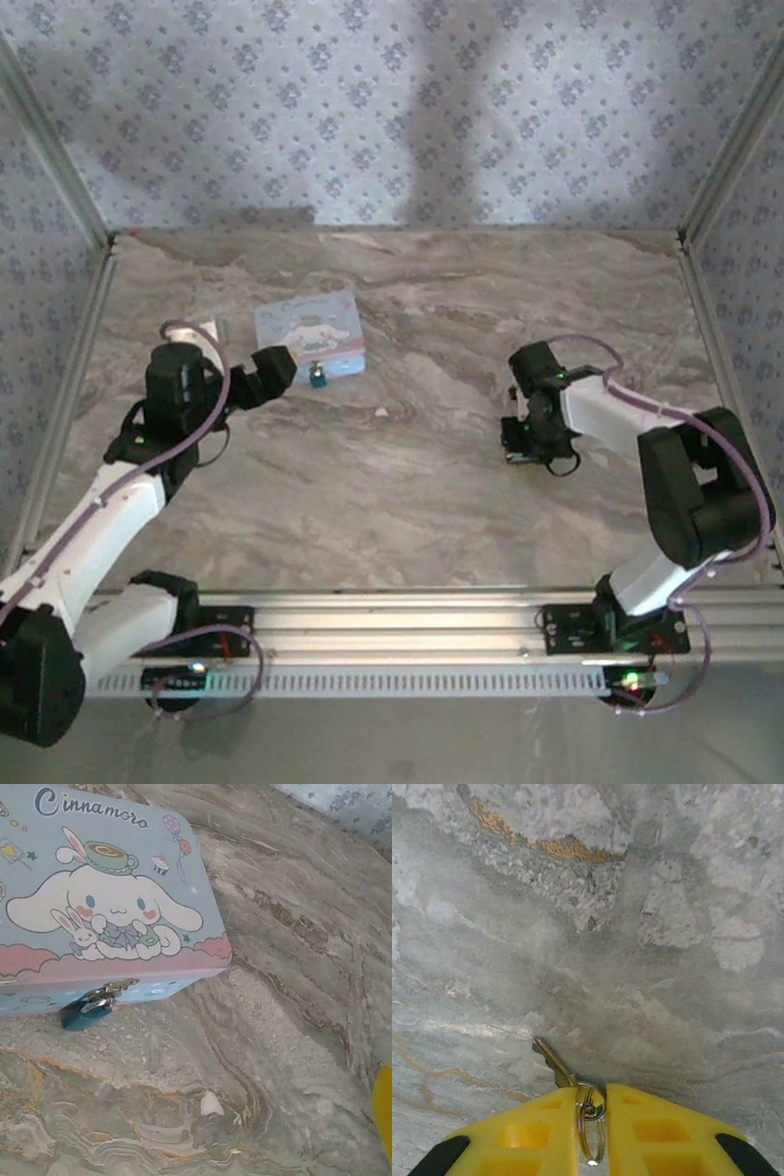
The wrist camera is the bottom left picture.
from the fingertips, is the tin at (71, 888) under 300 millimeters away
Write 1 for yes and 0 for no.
1
